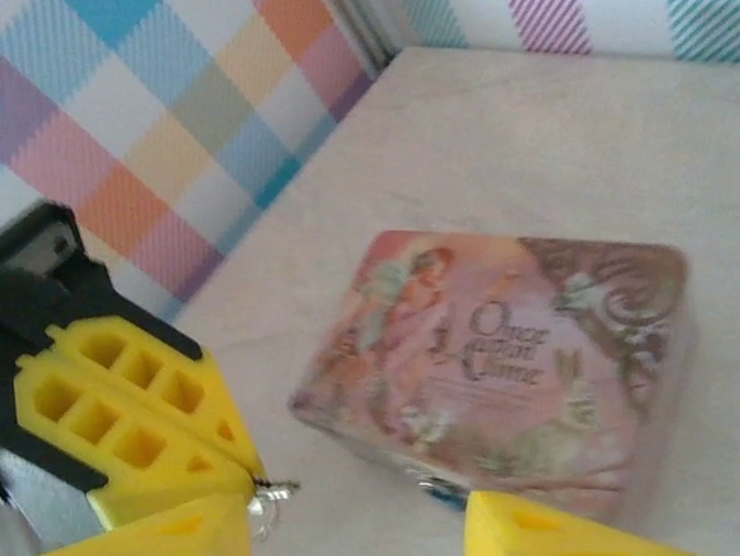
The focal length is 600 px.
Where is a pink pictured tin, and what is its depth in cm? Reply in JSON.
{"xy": [504, 358], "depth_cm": 38.7}
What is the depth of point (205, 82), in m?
0.75
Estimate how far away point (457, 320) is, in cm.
42.2
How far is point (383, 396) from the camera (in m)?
0.42
